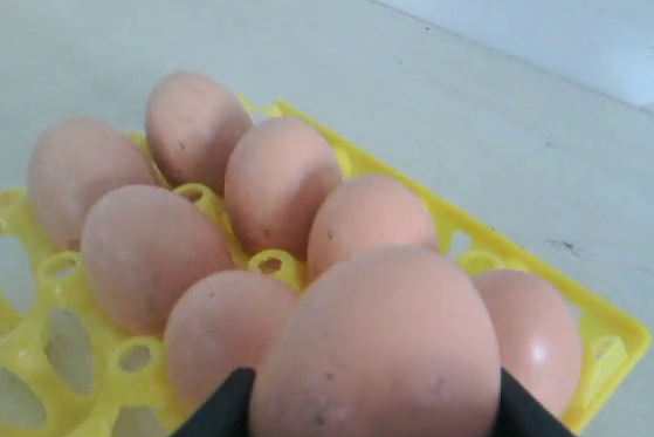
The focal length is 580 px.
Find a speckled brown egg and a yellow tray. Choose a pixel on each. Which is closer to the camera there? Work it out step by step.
Speckled brown egg: pixel (199, 121), depth ~ 20.9 cm
Yellow tray: pixel (131, 380), depth ~ 15.6 cm
Comparison: 15.6 < 20.9
Answer: yellow tray
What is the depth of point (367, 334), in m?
0.089
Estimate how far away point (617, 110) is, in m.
0.327
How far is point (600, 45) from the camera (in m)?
0.325
